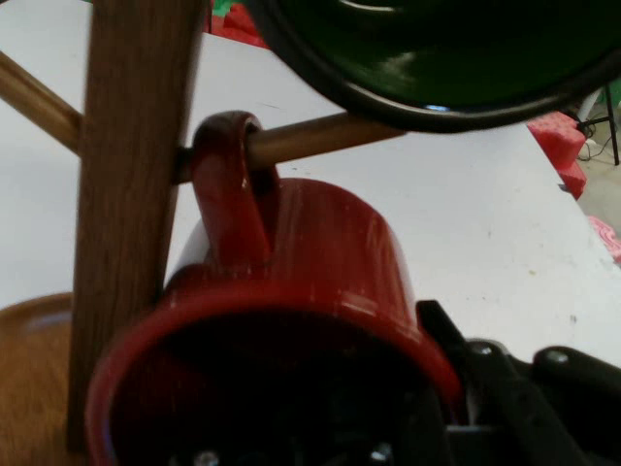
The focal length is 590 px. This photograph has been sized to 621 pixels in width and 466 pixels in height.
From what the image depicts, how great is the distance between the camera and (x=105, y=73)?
130mm

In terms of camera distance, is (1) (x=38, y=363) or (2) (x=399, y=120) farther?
(1) (x=38, y=363)

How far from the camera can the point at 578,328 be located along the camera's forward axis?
0.388 metres

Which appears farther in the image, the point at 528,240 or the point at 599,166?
the point at 599,166

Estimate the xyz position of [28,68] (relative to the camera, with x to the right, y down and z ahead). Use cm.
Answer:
(-23.9, -13.9, 50.0)

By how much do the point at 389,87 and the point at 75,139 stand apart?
0.282 ft

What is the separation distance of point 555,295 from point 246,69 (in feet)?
1.306

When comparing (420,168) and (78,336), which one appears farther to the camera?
(420,168)

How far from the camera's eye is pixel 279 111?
570 mm

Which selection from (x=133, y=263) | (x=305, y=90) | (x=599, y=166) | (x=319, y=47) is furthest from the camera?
(x=599, y=166)

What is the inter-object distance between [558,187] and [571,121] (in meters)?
0.385

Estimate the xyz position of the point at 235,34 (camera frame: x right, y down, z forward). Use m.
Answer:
(-0.111, -0.289, 0.860)

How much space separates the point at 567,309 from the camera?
0.403 m

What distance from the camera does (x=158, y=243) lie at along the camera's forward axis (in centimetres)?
15.7

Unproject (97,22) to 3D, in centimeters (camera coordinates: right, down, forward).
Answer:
(-4.5, -4.4, 12.4)

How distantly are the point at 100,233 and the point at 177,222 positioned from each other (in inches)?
8.89

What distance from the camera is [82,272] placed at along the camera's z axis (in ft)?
0.529

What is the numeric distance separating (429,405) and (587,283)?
1.224ft

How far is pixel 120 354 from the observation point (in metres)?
0.132

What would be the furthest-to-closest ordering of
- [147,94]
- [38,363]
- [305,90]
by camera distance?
[305,90]
[38,363]
[147,94]

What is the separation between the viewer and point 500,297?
0.395 metres

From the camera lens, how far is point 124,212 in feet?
0.491
